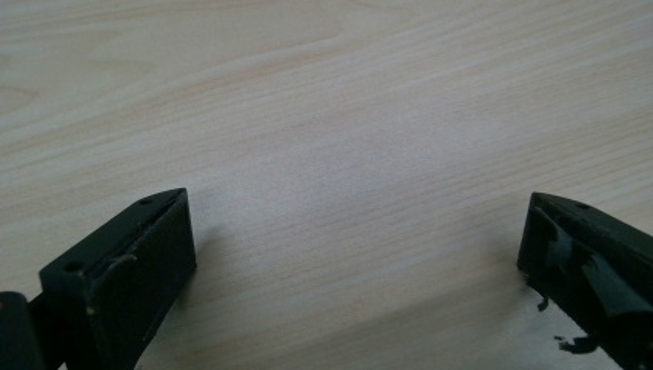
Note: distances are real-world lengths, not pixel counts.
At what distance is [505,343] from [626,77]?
109mm

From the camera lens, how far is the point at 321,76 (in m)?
0.126

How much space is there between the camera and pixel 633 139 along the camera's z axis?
0.374ft

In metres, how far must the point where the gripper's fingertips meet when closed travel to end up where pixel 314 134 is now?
0.029

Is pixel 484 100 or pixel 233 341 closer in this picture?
pixel 233 341

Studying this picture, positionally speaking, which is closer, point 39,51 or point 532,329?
point 532,329

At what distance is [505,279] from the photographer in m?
0.100

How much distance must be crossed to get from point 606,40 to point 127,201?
0.617ft

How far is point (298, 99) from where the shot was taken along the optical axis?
12.4cm

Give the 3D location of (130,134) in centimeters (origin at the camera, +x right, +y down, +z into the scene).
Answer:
(-7.0, -1.8, 11.8)

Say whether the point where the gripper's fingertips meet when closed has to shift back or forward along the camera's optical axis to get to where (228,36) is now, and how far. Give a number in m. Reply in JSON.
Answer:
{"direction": "forward", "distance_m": 0.022}

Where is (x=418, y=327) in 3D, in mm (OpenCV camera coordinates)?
(26, 41, 95)

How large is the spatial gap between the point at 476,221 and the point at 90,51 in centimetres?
15.9

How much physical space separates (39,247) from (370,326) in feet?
0.343

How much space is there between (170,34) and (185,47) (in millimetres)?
10

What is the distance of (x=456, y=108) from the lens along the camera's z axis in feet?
0.396

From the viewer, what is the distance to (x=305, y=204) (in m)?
0.109

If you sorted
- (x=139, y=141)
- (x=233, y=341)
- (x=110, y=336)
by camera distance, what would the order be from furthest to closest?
(x=139, y=141) → (x=233, y=341) → (x=110, y=336)

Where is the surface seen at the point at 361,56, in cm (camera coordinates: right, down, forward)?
(1.3, -5.0, 12.8)

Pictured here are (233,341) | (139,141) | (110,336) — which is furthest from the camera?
(139,141)

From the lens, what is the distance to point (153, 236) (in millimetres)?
71

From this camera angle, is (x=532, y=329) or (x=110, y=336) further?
(x=532, y=329)

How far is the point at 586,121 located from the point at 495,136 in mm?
33

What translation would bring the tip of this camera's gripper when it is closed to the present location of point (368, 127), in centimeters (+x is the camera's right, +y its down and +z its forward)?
(0.5, -2.8, 0.5)

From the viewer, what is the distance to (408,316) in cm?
9.6

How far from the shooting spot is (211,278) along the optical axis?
100mm

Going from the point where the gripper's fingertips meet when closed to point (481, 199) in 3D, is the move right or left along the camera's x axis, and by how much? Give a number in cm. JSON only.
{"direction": "right", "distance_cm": 4.1}
